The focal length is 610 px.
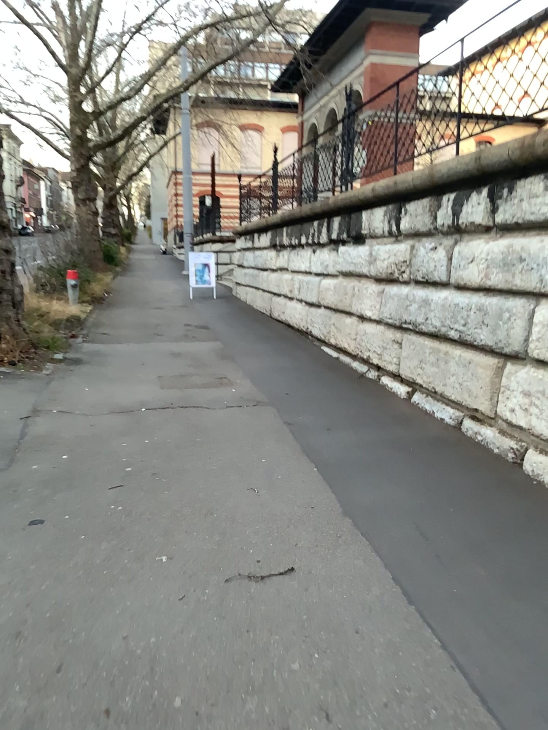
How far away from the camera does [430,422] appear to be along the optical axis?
4980mm

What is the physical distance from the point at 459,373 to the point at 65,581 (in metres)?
3.33

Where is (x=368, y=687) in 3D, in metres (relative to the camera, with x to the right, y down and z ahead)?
(0.32, 1.11, 2.05)

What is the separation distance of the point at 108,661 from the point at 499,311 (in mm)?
3422

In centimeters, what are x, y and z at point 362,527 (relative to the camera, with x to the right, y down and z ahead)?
(47, 89, 316)

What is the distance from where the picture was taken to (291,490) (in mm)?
3633

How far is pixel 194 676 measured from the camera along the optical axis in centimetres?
210

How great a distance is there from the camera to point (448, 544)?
2971 millimetres

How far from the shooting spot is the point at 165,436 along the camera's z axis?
4.54 meters

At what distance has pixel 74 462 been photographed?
158 inches

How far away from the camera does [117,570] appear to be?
2768 millimetres

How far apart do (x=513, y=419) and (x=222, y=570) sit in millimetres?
2430

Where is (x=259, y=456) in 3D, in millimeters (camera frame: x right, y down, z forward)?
(-90, 685, 4191)

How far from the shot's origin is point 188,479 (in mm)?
3787

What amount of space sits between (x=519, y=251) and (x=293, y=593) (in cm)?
288

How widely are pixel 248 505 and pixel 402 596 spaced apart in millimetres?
1128

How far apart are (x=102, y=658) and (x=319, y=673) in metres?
0.78

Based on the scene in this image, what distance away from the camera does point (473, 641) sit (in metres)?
2.27

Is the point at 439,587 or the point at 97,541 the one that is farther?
the point at 97,541
